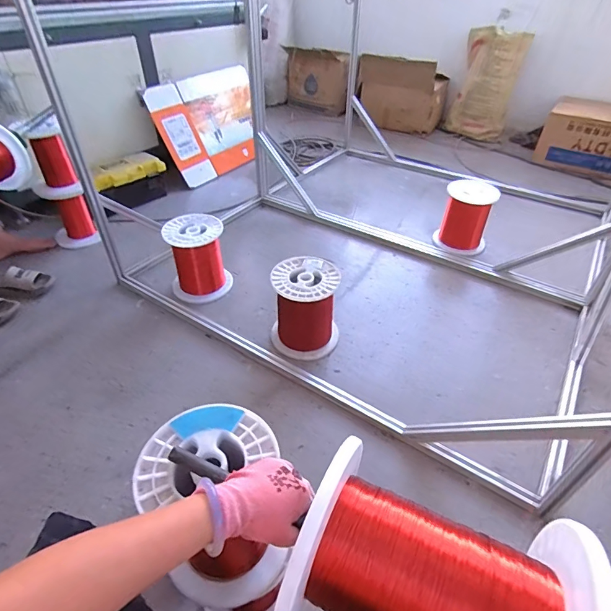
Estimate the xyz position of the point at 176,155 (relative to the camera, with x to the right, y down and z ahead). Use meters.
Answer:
(-0.632, -0.739, 1.964)

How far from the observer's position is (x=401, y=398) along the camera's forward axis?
1.090 meters

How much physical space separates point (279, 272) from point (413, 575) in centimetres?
87.5

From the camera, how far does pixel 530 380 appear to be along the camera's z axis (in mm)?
1133

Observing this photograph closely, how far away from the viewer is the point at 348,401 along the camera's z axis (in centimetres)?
108.3

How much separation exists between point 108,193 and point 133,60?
59.7 cm

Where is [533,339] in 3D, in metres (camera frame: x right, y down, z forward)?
(0.713, 0.107, 1.247)

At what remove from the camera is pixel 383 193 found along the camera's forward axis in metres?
2.076

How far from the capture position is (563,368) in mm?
1151

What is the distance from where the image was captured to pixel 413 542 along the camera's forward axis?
14.27 inches

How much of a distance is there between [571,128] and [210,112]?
6.305 ft

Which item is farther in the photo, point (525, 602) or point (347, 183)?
point (347, 183)

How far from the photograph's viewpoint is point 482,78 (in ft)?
7.819

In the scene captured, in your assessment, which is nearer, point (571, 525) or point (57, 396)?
point (571, 525)

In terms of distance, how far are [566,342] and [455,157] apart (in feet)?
5.504

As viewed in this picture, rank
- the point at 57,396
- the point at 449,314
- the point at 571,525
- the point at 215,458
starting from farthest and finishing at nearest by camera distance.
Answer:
the point at 449,314 > the point at 57,396 > the point at 215,458 > the point at 571,525

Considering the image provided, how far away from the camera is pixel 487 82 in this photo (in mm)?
2365

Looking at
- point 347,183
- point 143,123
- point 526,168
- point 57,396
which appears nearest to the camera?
point 57,396

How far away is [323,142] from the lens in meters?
2.470

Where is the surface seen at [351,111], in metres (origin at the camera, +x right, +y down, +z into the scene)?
(0.259, -1.102, 2.273)

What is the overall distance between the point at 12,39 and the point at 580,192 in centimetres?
280.5

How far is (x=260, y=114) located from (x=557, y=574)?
1771 millimetres

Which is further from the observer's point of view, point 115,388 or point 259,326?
point 259,326
